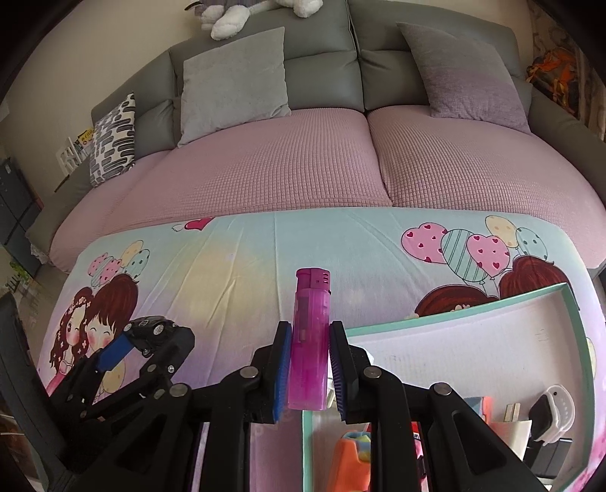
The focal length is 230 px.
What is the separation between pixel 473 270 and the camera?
0.673 ft

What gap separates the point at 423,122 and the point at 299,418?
25.13 inches

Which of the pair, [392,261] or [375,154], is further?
[375,154]

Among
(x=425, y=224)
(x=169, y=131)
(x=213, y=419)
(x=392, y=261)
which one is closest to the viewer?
(x=213, y=419)

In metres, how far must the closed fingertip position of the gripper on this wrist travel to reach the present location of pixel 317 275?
0.033

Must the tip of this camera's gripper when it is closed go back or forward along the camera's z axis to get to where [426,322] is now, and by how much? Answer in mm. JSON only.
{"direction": "forward", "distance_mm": 36}

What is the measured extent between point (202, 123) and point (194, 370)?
2.346 ft

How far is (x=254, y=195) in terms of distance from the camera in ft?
1.226

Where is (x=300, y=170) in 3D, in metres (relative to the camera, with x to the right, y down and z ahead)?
(-0.013, -0.170, 0.382)

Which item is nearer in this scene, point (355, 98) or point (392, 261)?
point (392, 261)

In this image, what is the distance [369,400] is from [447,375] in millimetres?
135

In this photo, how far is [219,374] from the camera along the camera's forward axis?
0.648 feet

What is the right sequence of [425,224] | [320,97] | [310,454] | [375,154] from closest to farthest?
[310,454], [425,224], [375,154], [320,97]

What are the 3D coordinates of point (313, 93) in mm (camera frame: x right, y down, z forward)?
(19, -570, 605)

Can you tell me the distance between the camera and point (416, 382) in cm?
15.9

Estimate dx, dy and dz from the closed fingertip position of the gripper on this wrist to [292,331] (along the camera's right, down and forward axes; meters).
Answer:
(-0.009, -0.002, -0.008)

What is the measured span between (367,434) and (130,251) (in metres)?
0.446

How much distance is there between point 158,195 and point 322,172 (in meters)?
0.388

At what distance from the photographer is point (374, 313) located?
0.673 ft

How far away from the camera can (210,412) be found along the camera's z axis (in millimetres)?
64

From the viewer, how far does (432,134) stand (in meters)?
0.399

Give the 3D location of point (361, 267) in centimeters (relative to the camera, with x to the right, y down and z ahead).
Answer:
(5.6, 0.0, 23.7)

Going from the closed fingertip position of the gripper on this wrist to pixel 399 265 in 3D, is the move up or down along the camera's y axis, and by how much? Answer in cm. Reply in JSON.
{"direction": "up", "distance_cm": 3.9}

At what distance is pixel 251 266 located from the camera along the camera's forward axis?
26.4cm

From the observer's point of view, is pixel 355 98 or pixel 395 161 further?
pixel 355 98

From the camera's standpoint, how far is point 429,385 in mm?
154

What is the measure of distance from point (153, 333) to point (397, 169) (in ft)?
1.409
